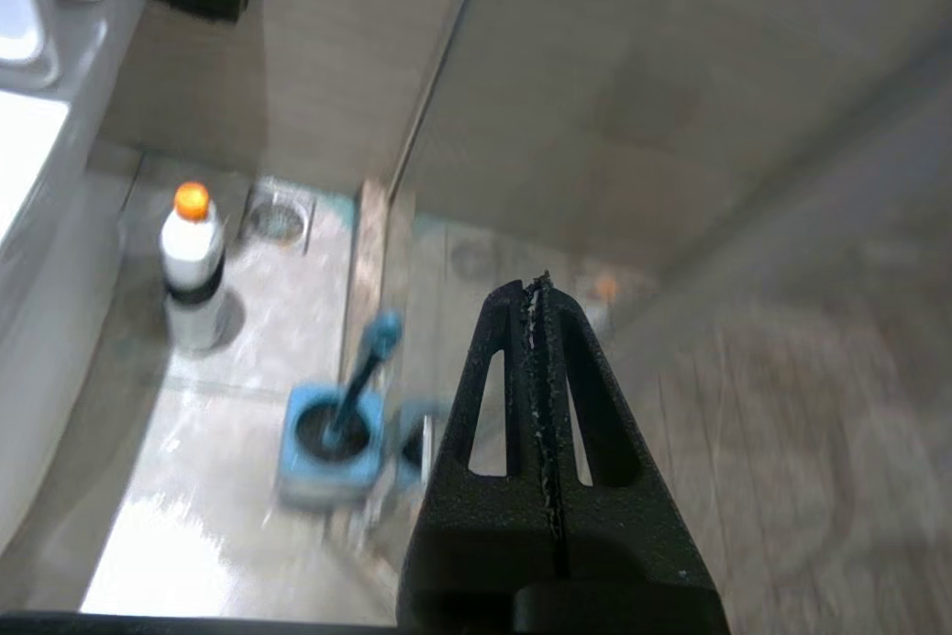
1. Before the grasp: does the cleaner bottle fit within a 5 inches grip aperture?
Yes.
